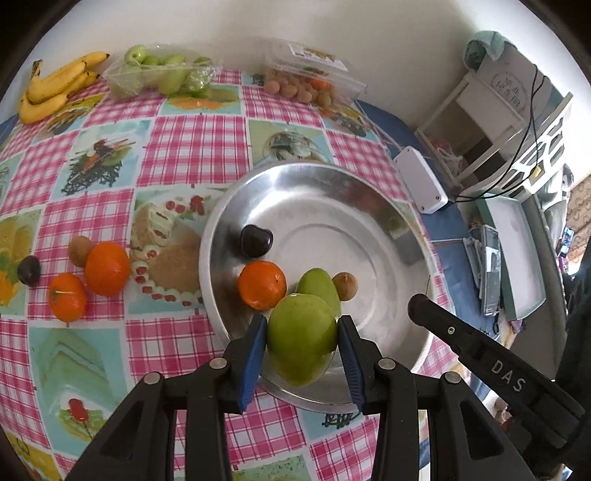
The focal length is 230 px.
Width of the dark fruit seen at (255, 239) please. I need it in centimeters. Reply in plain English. The real-world width of the dark fruit seen at (255, 239) is close to 2.6 cm.
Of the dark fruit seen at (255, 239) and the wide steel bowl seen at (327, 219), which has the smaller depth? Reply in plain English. Between the dark fruit seen at (255, 239) and the wide steel bowl seen at (327, 219), the lens is nearest to the dark fruit.
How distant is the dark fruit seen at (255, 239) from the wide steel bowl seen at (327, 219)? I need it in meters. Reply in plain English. Straight-line distance, the wide steel bowl seen at (327, 219) to the dark fruit seen at (255, 239): 0.093 m.
